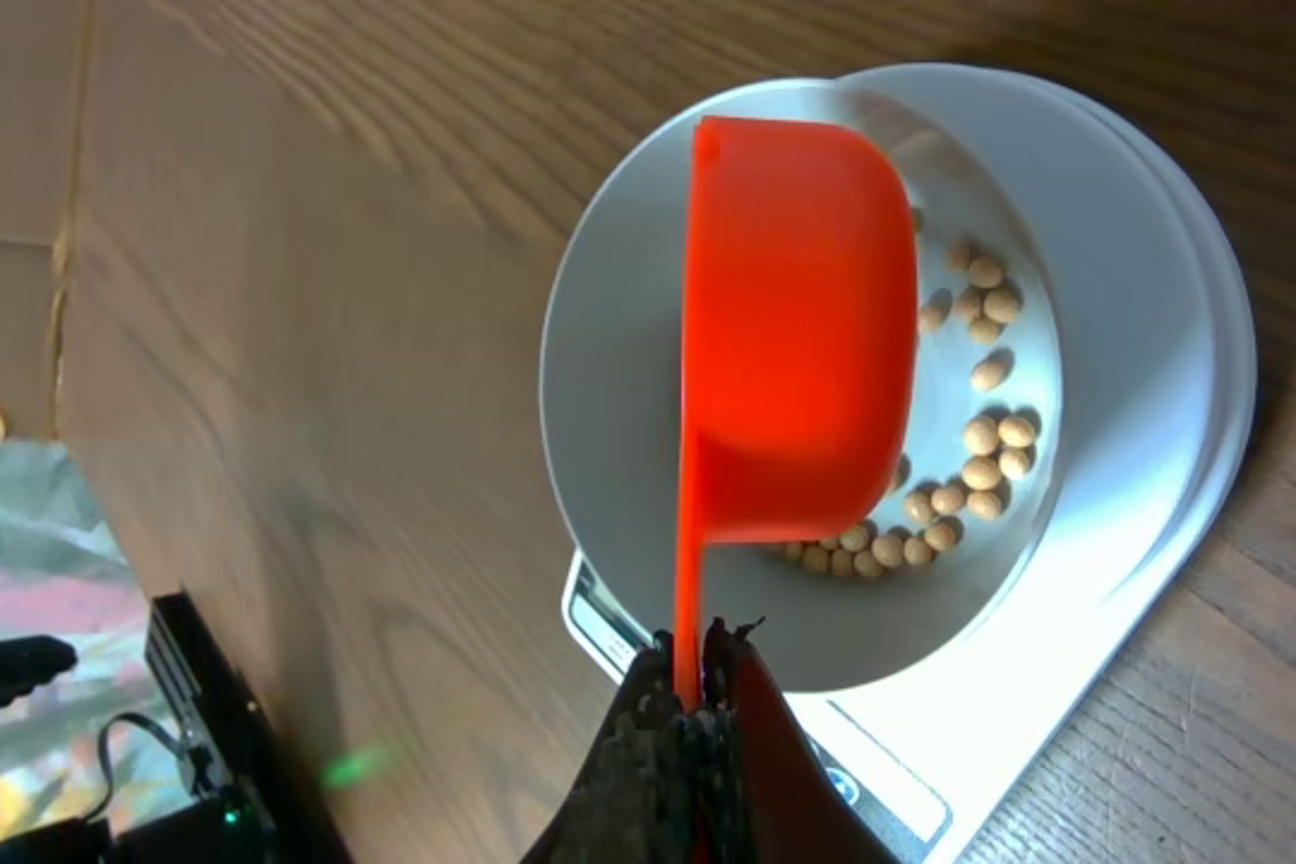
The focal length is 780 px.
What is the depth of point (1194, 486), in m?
0.150
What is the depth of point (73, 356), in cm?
73.8
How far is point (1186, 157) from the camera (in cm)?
17.4
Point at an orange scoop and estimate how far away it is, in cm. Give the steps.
Pixel: (802, 248)
Opposite edges: (682, 413), (903, 419)
Size in the image = sqrt((903 - 682)^2 + (419 - 413)^2) = 221 px
Physical size: about 2.9 cm
Depth = focal length * physical size / size in the image = 780 * 2.9 / 221 = 10.2 cm
